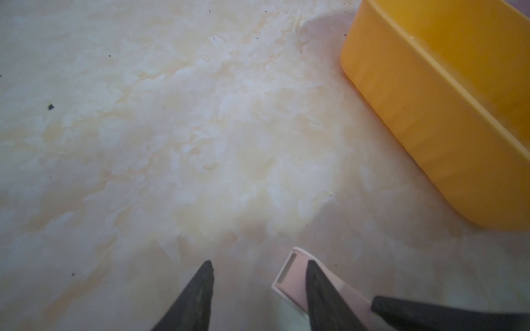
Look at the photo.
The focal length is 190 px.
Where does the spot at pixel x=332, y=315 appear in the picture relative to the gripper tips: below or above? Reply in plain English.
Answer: The spot at pixel x=332, y=315 appears below the gripper tips in the picture.
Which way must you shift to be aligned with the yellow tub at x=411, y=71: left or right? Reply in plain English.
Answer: It's right for the yellow tub.
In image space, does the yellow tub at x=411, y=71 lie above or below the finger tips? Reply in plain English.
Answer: In the photo, the yellow tub at x=411, y=71 is above the finger tips.
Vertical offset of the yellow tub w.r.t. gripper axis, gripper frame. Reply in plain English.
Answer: Shift 84 mm up to line up.
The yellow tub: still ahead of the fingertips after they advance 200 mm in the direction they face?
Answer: Nope.
